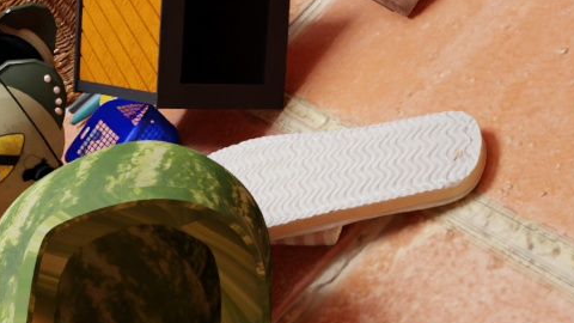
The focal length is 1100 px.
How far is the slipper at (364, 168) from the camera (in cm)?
86.8
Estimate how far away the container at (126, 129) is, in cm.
116.2
